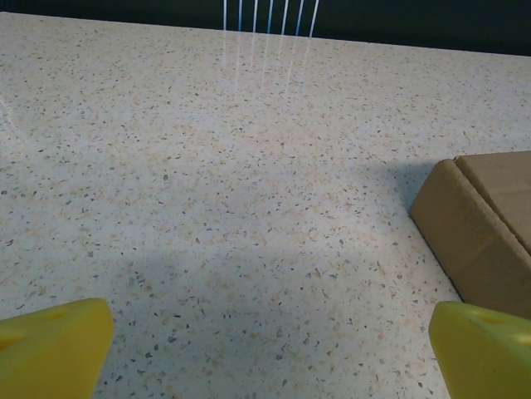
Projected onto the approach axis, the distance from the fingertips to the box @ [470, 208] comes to 8.6 cm.
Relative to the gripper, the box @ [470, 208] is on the right.
